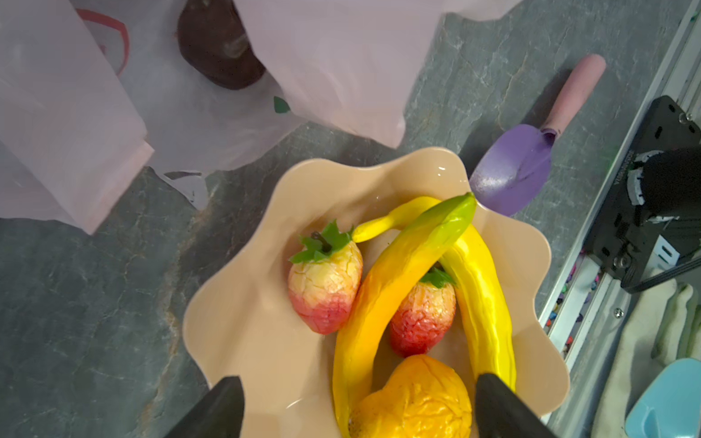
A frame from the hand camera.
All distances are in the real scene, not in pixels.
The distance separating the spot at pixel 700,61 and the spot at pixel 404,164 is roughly 44.1 centimetres.
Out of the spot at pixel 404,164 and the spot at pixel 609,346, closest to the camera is the spot at pixel 404,164.
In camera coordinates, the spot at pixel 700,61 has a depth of 36.4 centimetres.
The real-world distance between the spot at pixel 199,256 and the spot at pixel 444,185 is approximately 18.6 centimetres.
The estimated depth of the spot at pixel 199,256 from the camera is 22.6 centimetres.
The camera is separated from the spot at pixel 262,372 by 20.6 centimetres.
